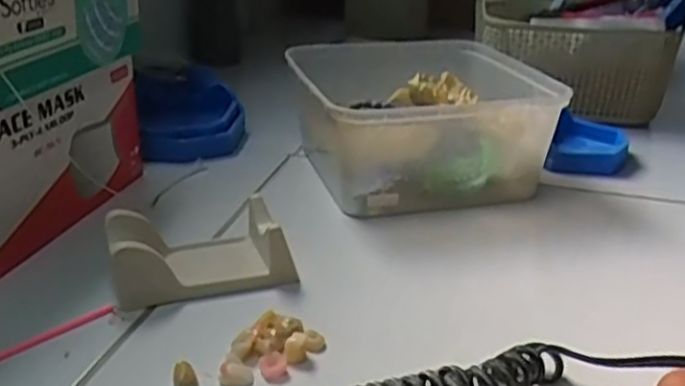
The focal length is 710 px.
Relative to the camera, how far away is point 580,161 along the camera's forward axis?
51.2cm

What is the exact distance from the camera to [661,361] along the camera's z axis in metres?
0.290

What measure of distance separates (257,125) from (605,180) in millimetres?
424

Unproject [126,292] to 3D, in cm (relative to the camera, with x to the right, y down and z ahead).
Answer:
(-10.5, 4.8, 34.4)

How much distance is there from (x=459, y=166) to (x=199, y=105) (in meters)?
0.229

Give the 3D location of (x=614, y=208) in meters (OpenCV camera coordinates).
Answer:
(0.176, 0.010, 0.459)

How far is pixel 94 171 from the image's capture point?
1.382 feet

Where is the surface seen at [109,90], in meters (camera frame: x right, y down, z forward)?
(-0.142, -0.062, 0.432)

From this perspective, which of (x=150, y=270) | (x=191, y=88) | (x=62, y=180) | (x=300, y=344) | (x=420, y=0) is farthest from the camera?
(x=420, y=0)

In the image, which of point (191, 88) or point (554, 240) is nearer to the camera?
point (554, 240)

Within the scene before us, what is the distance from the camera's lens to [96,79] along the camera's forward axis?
41.3 centimetres

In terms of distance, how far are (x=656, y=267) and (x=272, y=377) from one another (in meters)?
0.244

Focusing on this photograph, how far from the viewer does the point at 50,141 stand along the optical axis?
0.384 metres

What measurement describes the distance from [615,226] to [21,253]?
0.347m

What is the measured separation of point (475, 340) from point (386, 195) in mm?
108

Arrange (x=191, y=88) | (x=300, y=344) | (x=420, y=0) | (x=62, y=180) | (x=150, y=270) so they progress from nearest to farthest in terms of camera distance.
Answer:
1. (x=300, y=344)
2. (x=150, y=270)
3. (x=62, y=180)
4. (x=191, y=88)
5. (x=420, y=0)

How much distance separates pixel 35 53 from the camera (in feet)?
1.168

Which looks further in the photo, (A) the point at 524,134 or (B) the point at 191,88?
(B) the point at 191,88

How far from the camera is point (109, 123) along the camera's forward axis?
0.435 metres

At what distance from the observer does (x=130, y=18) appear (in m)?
0.431

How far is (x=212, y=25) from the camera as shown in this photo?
0.741 meters

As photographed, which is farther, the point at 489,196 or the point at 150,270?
the point at 489,196

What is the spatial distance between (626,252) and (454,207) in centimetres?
10.6
